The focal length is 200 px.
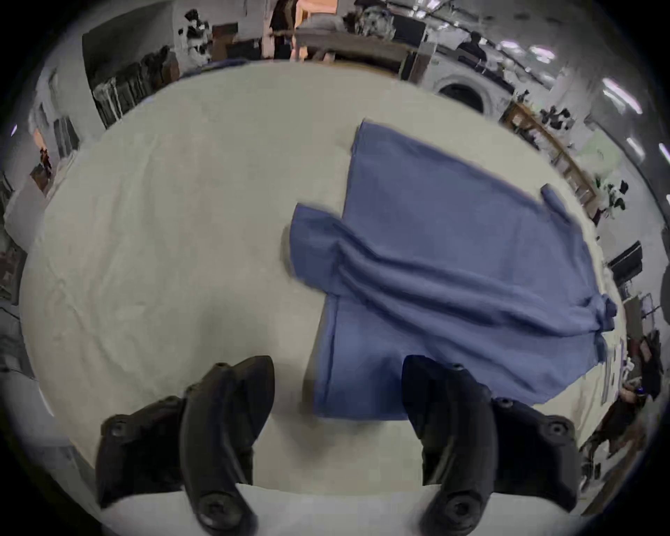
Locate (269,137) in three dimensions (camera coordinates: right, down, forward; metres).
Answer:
(-0.074, -0.146, 0.183)

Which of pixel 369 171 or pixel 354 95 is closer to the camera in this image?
pixel 369 171

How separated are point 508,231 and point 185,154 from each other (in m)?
0.405

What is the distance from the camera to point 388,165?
19.1 centimetres

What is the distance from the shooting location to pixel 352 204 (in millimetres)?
164

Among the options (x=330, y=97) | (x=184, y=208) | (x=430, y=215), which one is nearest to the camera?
(x=184, y=208)

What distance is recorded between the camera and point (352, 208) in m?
0.163

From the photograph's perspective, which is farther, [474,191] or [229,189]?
[474,191]

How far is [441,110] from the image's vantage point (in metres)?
0.345

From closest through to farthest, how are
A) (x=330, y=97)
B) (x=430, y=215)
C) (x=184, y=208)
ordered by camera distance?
(x=184, y=208) < (x=430, y=215) < (x=330, y=97)

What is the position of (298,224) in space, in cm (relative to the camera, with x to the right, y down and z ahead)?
(-2.8, -3.3, 14.7)

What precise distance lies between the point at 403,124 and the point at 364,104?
3.17 inches

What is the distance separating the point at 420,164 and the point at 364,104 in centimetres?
17.4

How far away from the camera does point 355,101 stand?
262 mm

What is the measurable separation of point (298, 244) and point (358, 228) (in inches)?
1.96

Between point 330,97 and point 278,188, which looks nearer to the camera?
point 278,188

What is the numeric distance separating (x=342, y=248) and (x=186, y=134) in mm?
260

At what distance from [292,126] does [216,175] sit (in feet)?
0.372

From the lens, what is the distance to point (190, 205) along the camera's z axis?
0.137 m

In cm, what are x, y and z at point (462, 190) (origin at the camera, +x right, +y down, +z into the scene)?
(15.3, -9.4, 19.7)

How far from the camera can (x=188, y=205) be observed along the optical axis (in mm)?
137

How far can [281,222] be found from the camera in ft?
0.478

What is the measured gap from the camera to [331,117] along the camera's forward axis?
8.64 inches
